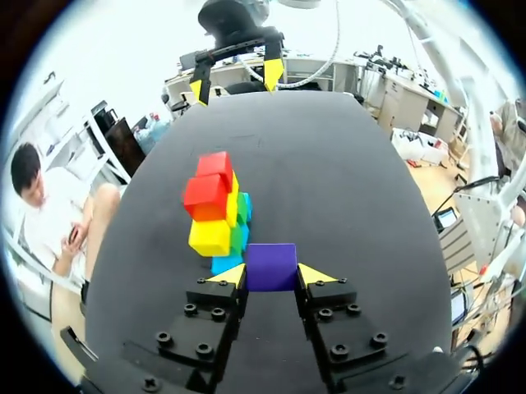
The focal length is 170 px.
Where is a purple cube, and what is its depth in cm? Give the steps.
Pixel: (270, 266)
Opposite edges: (246, 268), (297, 268)
Span in pixels = 297 - 246 = 51 px
Actual span: about 3.0 cm
Depth = focal length * actual span / span in pixels = 170 * 3.0 / 51 = 10.0 cm
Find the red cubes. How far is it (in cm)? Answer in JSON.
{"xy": [209, 185], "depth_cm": 14.0}
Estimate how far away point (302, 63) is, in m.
2.02
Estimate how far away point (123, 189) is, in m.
1.28
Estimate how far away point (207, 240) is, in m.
0.14
